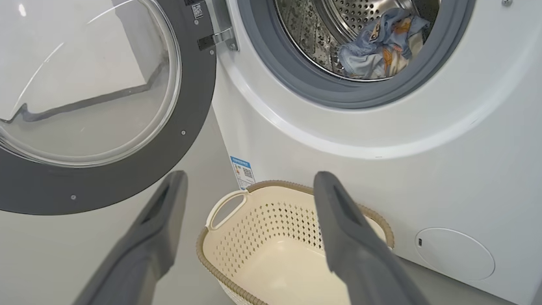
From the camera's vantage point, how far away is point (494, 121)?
353 millimetres

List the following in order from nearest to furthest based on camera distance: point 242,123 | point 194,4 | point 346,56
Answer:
point 194,4 < point 346,56 < point 242,123

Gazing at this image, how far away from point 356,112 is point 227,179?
486 millimetres

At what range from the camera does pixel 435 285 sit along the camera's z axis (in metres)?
0.537

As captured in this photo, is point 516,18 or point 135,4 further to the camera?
point 135,4

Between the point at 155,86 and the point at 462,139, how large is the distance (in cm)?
41.1

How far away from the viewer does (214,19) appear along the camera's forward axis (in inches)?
19.59

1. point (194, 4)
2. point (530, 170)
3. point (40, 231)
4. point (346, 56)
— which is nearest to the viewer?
point (530, 170)

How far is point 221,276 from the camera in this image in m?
0.474

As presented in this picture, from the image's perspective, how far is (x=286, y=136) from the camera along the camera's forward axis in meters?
0.571

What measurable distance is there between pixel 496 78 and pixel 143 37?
16.86 inches

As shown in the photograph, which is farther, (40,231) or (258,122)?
(40,231)

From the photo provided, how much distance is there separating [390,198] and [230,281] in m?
0.265

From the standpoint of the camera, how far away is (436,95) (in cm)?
39.4

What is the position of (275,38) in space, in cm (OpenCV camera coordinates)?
(0.8, -19.1, 52.2)

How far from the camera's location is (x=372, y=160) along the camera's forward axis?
0.485 meters

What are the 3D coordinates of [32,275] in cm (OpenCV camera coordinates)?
(-55.2, 28.7, 70.2)

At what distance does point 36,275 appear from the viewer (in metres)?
0.699

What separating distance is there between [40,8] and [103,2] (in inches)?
2.86

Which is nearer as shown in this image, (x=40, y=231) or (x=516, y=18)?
(x=516, y=18)

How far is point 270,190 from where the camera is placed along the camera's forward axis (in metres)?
0.624

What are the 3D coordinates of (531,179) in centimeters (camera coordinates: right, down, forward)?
(27.6, 2.8, 36.4)

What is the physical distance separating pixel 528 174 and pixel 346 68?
279 mm
